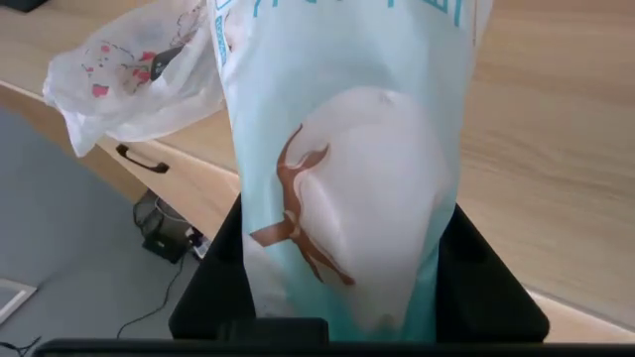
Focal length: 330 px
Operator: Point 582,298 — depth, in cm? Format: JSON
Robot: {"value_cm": 23.7}
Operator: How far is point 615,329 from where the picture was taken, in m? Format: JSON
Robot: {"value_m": 0.225}
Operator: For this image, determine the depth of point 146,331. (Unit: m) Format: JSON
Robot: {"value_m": 1.234}
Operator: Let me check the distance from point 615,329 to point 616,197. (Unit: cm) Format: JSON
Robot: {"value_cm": 10.9}
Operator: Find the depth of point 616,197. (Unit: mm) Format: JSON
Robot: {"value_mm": 270}
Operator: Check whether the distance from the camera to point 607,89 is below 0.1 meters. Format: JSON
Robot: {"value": false}
